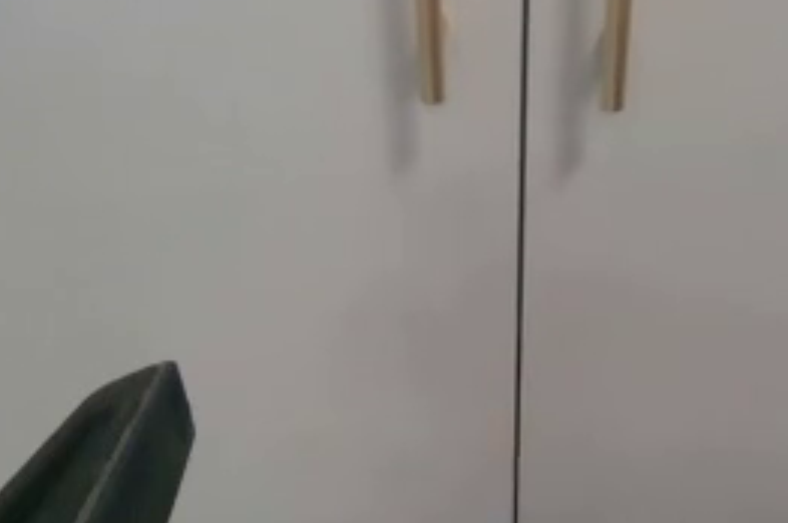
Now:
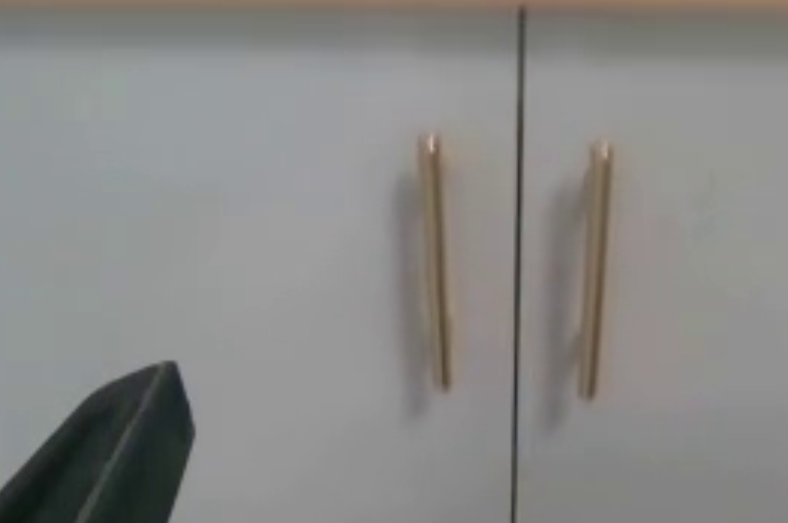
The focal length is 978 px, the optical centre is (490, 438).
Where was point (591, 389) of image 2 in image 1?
[615, 106]
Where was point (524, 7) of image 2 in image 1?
out of view
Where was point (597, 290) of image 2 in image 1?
out of view
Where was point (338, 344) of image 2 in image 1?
[309, 61]
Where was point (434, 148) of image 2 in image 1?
out of view
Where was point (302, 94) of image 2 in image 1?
out of view
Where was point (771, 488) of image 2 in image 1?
out of view
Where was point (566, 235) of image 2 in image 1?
out of view
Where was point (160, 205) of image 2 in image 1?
out of view
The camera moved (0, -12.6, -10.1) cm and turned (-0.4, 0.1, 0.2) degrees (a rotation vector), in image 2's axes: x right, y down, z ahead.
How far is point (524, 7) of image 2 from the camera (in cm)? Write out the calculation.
Same point in image 1: out of view, so can't triangulate
Depth by eye: about 41.9 cm
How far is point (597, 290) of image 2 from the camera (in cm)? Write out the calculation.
Same point in image 1: out of view, so can't triangulate
Depth by eye: about 48.0 cm
